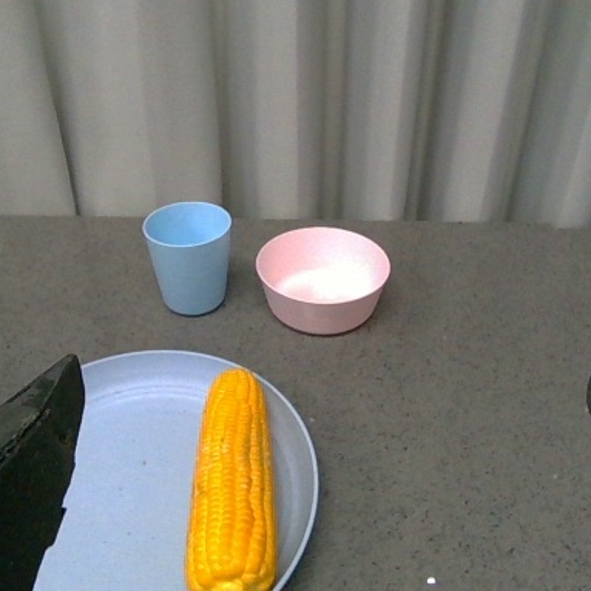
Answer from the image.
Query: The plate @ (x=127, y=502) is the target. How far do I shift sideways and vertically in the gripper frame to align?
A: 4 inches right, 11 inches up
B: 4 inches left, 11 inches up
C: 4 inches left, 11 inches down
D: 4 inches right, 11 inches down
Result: C
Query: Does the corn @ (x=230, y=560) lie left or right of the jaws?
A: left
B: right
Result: A
